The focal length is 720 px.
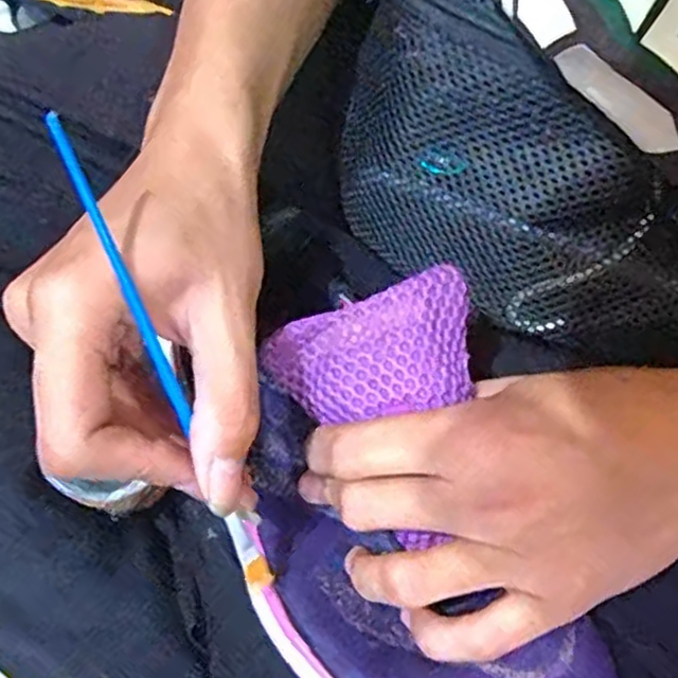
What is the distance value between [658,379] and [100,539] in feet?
0.76

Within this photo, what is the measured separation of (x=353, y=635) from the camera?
0.25 metres

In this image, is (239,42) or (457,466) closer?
(457,466)

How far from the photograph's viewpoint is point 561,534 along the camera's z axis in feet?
0.76

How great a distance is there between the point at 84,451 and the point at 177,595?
0.13m

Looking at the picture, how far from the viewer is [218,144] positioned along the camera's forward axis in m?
0.25

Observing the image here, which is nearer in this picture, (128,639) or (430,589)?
(430,589)

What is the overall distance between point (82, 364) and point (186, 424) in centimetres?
3.7

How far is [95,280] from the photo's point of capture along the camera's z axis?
0.21 meters

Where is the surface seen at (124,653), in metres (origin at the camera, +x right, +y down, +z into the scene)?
(-0.091, 0.134, 0.305)

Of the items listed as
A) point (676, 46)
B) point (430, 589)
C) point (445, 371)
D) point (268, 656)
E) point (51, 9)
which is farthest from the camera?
point (51, 9)

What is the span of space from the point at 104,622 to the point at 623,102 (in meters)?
0.28

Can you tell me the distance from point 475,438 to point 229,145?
0.426 feet

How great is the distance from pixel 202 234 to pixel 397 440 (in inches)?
3.66

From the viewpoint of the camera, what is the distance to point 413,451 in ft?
0.78

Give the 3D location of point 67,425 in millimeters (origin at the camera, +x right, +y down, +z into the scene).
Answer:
(-76, 24, 200)

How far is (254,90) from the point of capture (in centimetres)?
26.6

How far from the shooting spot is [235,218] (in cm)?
24.2

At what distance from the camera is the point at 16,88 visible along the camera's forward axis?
34.3cm

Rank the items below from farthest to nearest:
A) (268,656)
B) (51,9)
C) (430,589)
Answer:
(51,9)
(268,656)
(430,589)

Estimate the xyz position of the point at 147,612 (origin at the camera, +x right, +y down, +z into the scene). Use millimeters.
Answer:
(-81, 117, 305)

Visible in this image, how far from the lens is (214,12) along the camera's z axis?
0.889ft

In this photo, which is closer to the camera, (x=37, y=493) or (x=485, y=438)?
(x=485, y=438)
